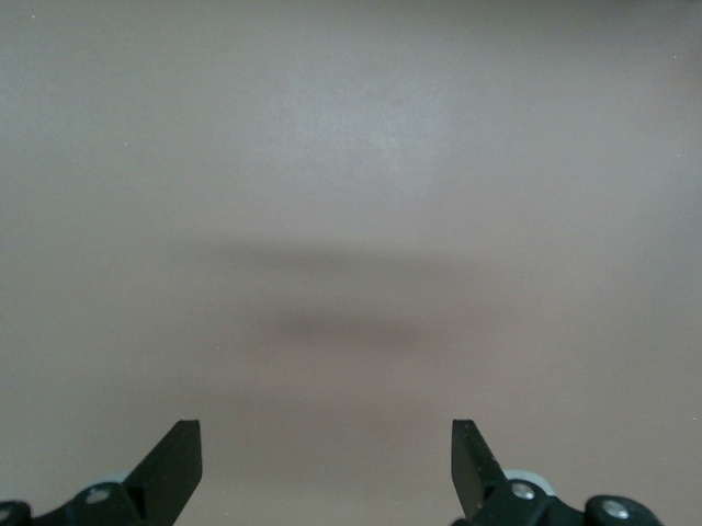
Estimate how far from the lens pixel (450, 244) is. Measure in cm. about 54.7 centimetres
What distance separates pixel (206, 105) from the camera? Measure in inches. about 20.4 inches
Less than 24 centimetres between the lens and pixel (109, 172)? no
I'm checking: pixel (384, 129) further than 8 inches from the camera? yes
